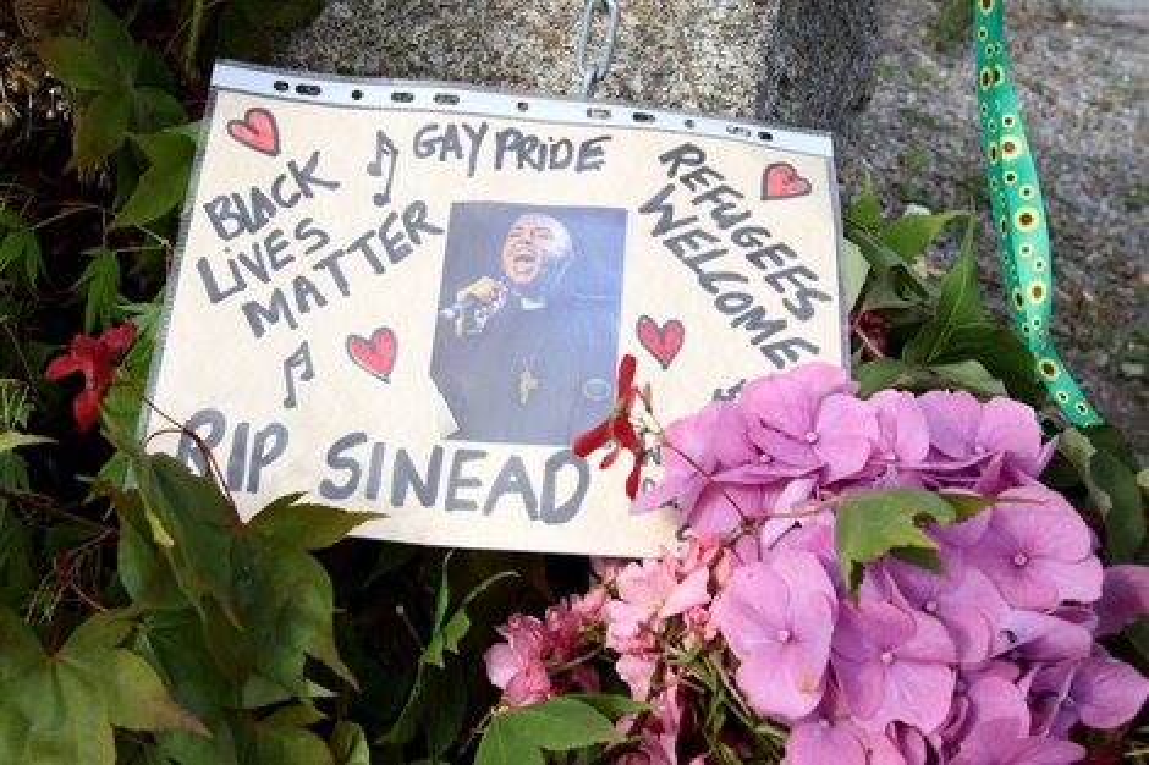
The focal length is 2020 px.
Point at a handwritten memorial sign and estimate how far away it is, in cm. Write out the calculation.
Location: (475, 294)
Edge pixels: (162, 333), (837, 265)
Size in the image = √((837 − 162)² + (333 − 265)²) = 678 px
Physical size ≈ 30.0 cm
Distance = focal length × physical size / size in the image = 2020 × 30.0 / 678 = 89.4 cm
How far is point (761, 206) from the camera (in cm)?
91.9
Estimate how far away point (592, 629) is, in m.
0.83
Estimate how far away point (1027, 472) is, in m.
0.79
